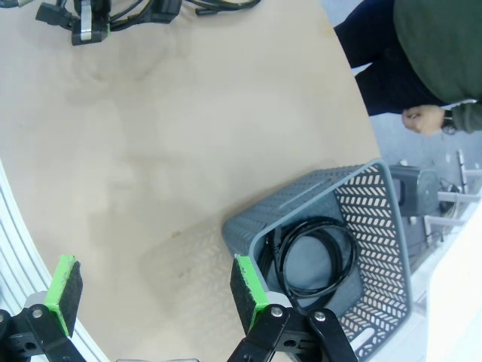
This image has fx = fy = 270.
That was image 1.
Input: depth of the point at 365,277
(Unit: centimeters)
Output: 47.3
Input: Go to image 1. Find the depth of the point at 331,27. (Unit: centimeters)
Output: 43.1
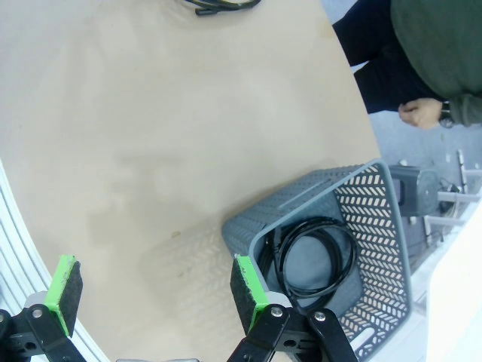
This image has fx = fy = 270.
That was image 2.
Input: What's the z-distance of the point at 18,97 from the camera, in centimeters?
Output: 26.9
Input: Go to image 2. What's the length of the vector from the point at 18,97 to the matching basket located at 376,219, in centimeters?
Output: 55.6
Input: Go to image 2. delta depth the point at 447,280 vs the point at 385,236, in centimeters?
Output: 24.7
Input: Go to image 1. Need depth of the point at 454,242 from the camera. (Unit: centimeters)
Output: 63.1
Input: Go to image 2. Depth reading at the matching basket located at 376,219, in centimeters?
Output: 39.0
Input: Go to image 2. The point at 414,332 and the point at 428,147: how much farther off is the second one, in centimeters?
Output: 62.0
